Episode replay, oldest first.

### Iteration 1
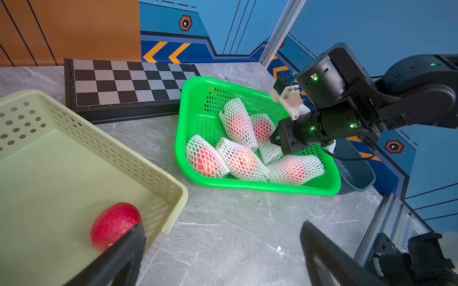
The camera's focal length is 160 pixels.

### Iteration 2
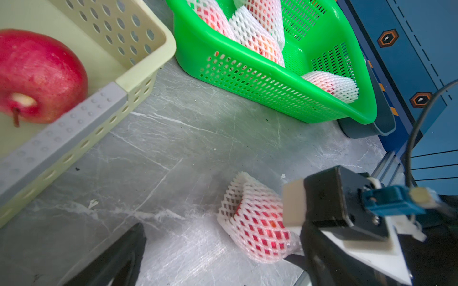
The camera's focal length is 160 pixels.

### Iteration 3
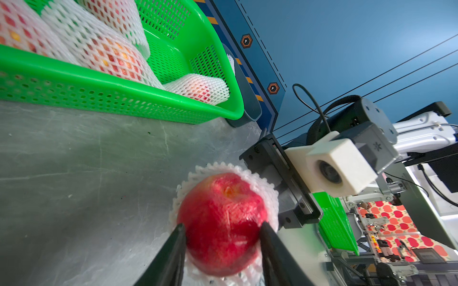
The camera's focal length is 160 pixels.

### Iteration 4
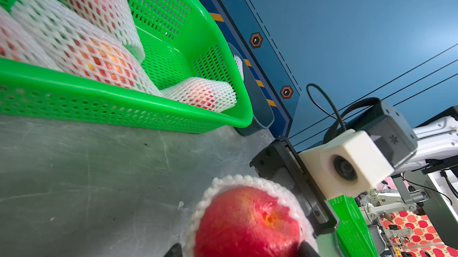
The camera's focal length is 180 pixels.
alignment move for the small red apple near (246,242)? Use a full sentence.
Lining up the fingers on the small red apple near (246,242) means moving them 0.2 centimeters to the right and 1.8 centimeters up.
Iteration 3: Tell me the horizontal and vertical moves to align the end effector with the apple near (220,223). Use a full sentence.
Along its own axes, the gripper should go toward the apple near (220,223) by 0.2 centimeters to the left and 1.4 centimeters up.
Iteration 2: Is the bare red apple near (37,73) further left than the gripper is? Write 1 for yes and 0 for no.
1
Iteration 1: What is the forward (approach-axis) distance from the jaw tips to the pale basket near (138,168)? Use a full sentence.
The along-axis distance from the fingertips to the pale basket near (138,168) works out to 15.6 centimeters.
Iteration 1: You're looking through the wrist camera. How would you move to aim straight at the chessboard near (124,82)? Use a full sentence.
Aiming the tool tip at the chessboard near (124,82) without moving forward requires 23.7 centimeters to the left and 3.2 centimeters up.
